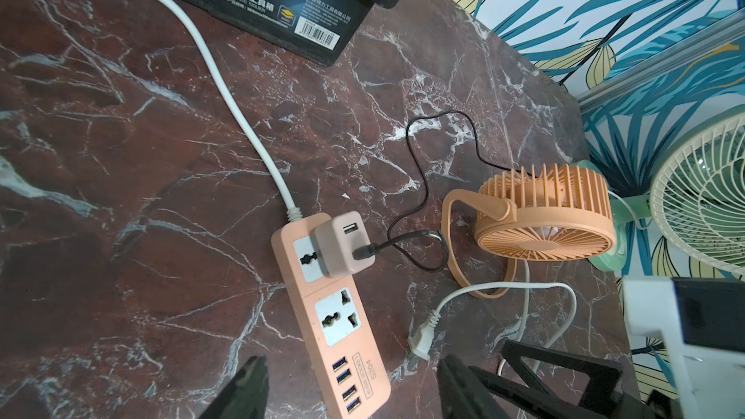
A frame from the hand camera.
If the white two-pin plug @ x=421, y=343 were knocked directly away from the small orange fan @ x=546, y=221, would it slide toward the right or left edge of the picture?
left
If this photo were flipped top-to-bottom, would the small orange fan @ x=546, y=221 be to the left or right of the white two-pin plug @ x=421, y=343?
right
